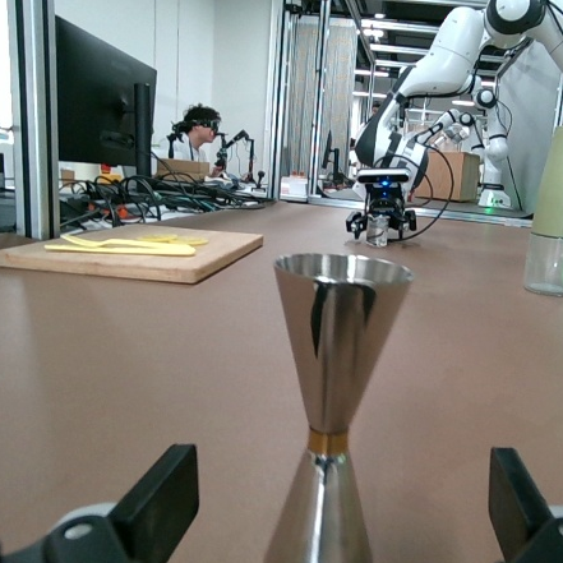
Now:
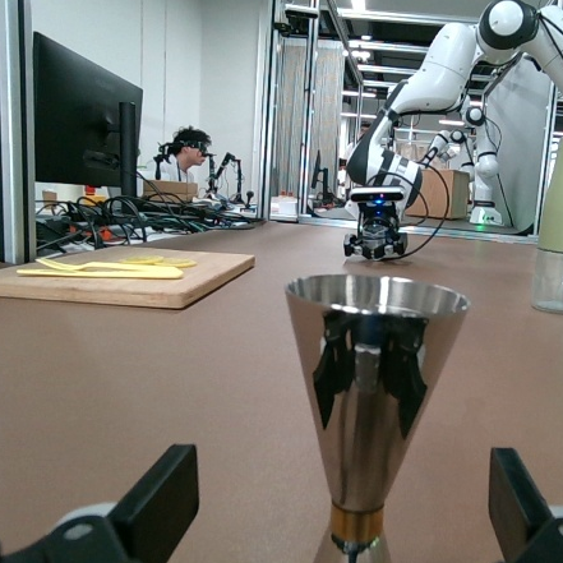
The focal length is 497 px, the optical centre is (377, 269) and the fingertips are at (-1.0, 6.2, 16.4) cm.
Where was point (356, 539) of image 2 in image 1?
[327, 454]
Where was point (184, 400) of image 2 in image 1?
[196, 361]
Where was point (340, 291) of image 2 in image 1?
[317, 266]
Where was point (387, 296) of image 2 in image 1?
[354, 271]
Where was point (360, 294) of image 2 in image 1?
[333, 268]
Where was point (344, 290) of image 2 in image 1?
[320, 265]
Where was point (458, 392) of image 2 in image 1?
[441, 362]
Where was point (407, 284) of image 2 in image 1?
[370, 260]
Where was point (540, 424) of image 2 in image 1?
[512, 391]
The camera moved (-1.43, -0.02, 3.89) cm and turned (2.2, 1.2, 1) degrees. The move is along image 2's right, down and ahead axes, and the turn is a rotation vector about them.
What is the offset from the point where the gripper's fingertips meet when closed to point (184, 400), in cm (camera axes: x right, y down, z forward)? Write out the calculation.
In image 1: (196, 361)
Lens distortion: small
With the camera's turn undone = (196, 361) rotated by (-2.2, -1.2, -1) degrees = (184, 385)
Disparity in y = 385 − 400 = -15 px
Pixels from centre = 385 − 269 = 116 px
Depth = (focal length × move down − pixels from centre × move ahead) ÷ disparity = (497 × (-0.02) − 116 × 3.89) ÷ (-15) = (-9.94 − 451.24) ÷ (-15) = -461.18 ÷ (-15) = 30.7 cm
Right of the camera = (x − centre x) × depth ÷ focal length = (184 − 377) × 30.7 ÷ 497 = -11.9 cm
Down from the camera = (y − centre y) × depth ÷ focal length = (400 − 269) × 30.7 ÷ 497 = 8.1 cm
Offset = (right, down, depth) − fingertips = (-11.9, 8.1, 30.7) − (-1.0, 6.2, 16.4) = (-10.9, 1.9, 14.3) cm
Between the fingers? no
